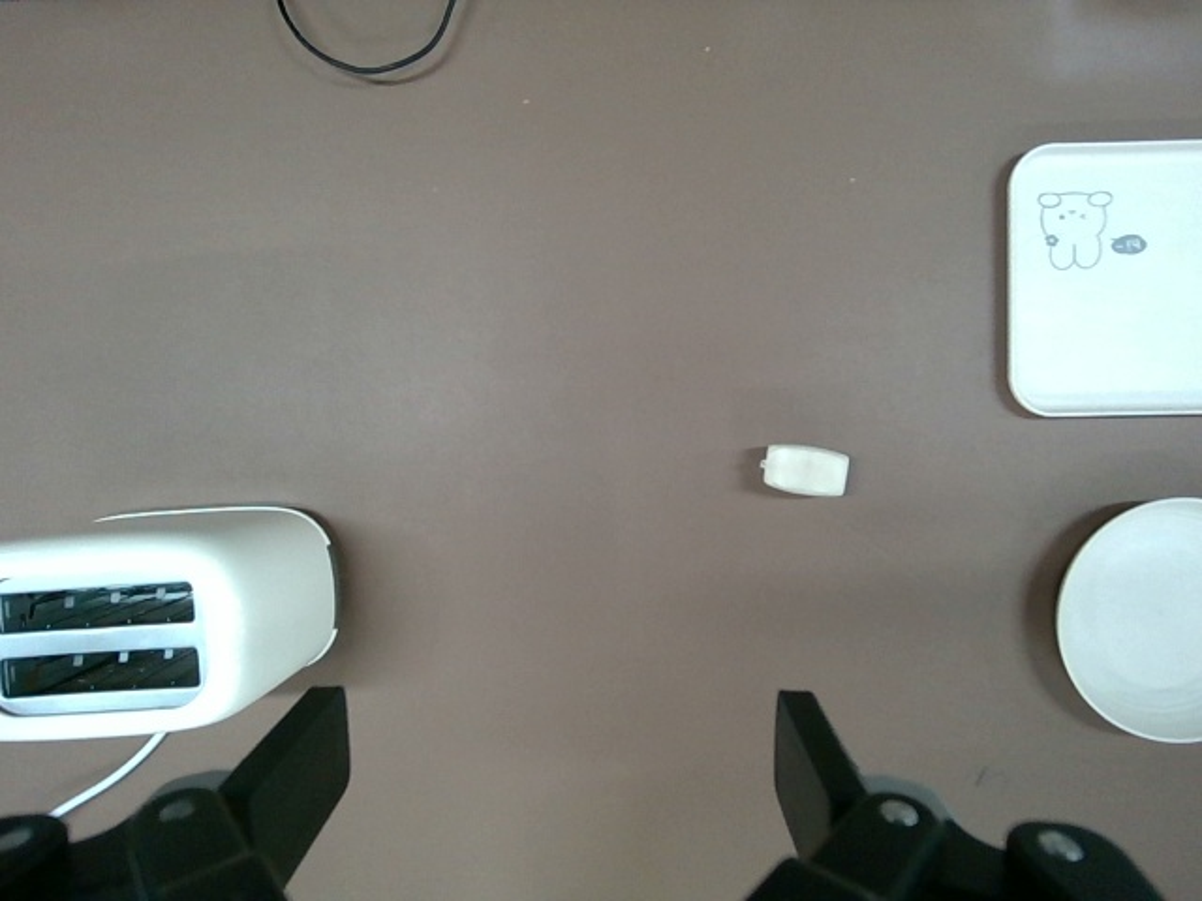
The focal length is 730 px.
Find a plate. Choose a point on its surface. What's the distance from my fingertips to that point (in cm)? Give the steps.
Where the fingertips would meet: at (561, 733), depth ≈ 16.4 cm
Plate: at (1129, 614), depth ≈ 60.2 cm
Forward = object depth - fingertip depth = 60.2 - 16.4 = 43.8 cm
Right of the fingertips ≈ 44.7 cm
Down from the fingertips ≈ 6.8 cm
Straight-line distance = √(forward² + right² + down²) = √(43.8² + 44.7² + 6.8²) = 63.0 cm
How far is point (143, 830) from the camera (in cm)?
10.0
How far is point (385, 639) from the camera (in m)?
0.617
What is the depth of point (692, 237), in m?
0.601
